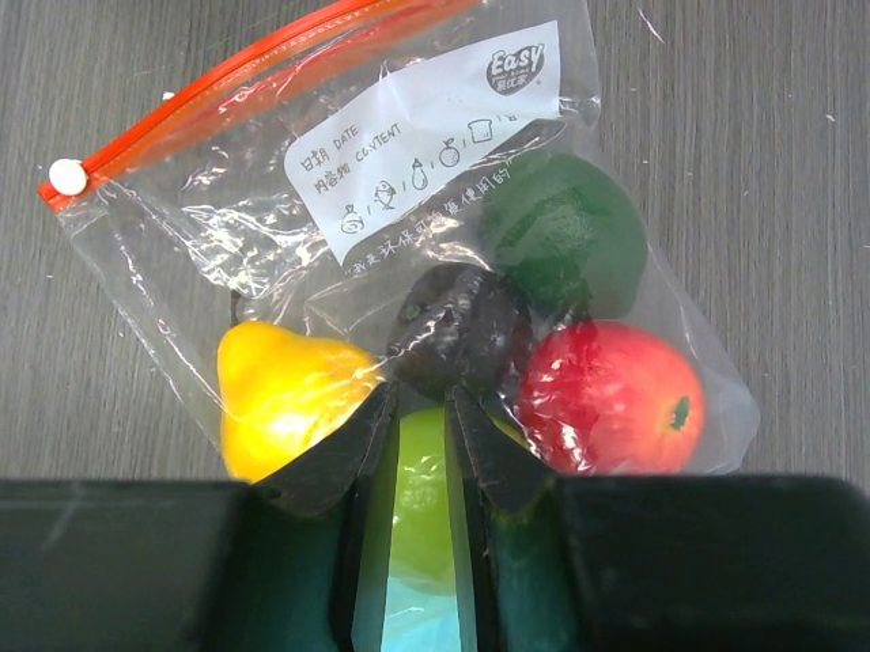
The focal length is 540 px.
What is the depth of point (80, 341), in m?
0.258
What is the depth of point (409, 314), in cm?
23.2
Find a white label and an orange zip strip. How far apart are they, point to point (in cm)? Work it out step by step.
White label: pixel (415, 129), depth ≈ 22.8 cm
Orange zip strip: pixel (185, 121), depth ≈ 21.9 cm
Difference across the image ≈ 9.5 cm
Depth difference = 22.8 - 21.9 = 0.9 cm
Straight-line distance = √(difference across the image² + depth difference²) = √(9.5² + 0.9²) = 9.5 cm
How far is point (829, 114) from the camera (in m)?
0.319
